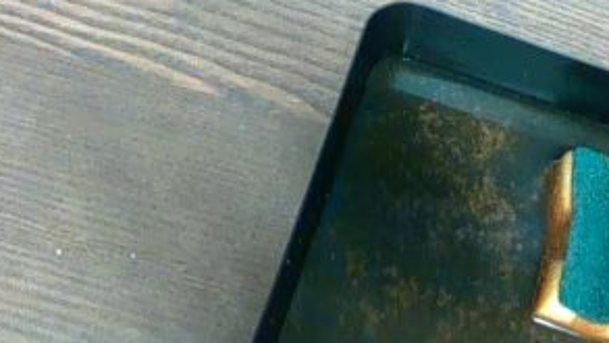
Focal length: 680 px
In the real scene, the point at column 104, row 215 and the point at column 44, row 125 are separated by 57 millimeters, point to point.
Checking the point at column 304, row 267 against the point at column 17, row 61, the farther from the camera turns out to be the point at column 17, row 61.
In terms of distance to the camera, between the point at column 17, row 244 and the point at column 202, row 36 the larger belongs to the point at column 202, row 36.
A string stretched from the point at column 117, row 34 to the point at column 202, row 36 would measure 43 millimeters.
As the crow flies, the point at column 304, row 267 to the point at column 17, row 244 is 129 millimeters.
